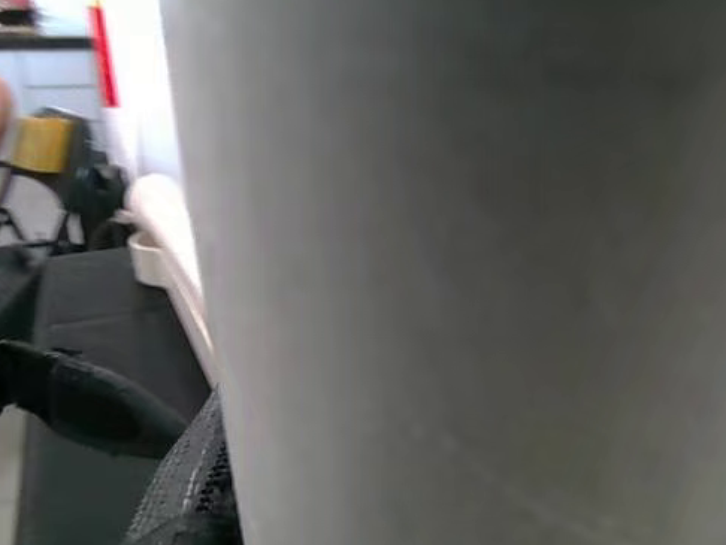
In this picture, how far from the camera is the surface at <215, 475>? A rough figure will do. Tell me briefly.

Looking through the camera, the surface at <215, 475> is about 7 centimetres away.

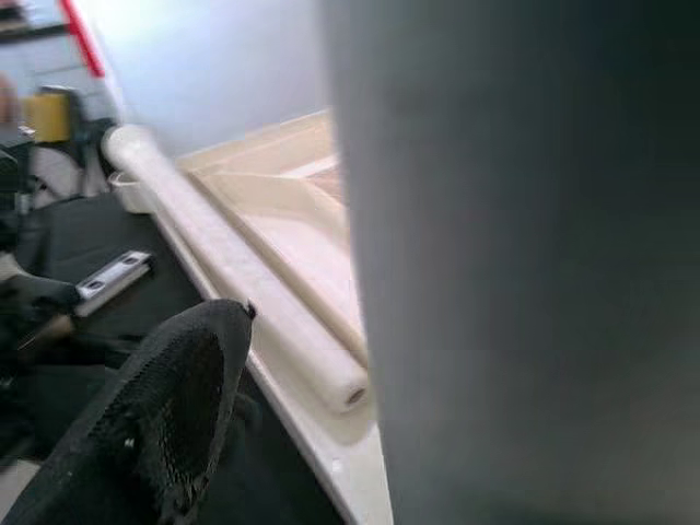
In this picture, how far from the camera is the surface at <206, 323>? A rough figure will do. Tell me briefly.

Looking through the camera, the surface at <206, 323> is about 8 centimetres away.

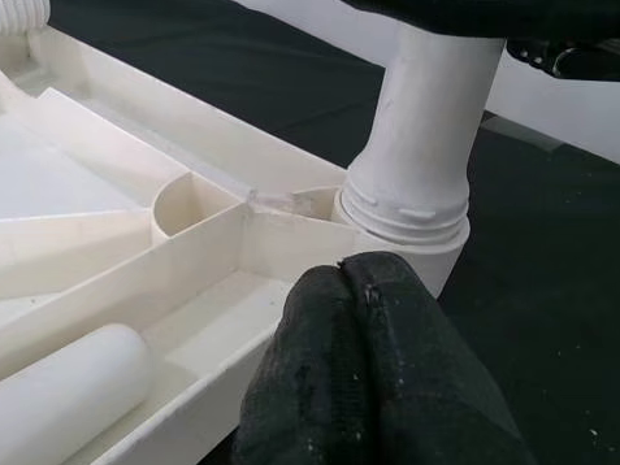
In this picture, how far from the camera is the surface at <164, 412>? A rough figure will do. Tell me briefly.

Looking through the camera, the surface at <164, 412> is about 11 centimetres away.

